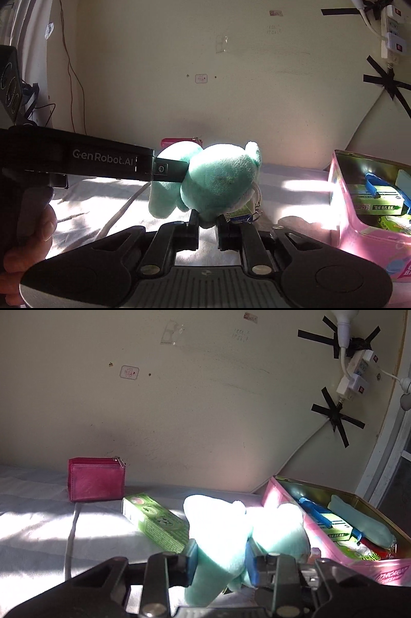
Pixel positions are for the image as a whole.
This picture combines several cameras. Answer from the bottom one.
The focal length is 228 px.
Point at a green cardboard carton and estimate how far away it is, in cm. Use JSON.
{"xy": [155, 523], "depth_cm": 29.1}
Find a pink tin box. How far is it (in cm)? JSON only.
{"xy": [389, 566], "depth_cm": 27.3}
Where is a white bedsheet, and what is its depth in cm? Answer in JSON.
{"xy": [29, 539], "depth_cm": 21.2}
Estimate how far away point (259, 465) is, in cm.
53.5
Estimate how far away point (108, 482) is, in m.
0.345
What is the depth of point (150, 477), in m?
0.464
